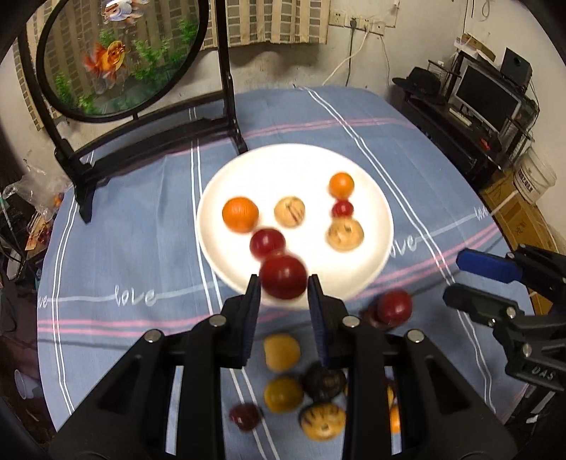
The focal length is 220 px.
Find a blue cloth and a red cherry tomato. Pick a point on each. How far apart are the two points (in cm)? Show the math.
Blue cloth: pixel (126, 274), depth: about 23.8 cm
Red cherry tomato: pixel (266, 240), depth: about 23.2 cm
Offset across the image: about 20.4 cm
Depth offset = 23.8 - 23.2 = 0.6 cm
Distance = sqrt(offset across the image^2 + depth offset^2) = sqrt(20.4^2 + 0.6^2) = 20.4 cm
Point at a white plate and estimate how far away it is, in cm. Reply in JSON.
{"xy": [266, 174], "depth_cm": 32.7}
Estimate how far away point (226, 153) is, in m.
0.377
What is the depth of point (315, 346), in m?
0.207
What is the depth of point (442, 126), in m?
0.759
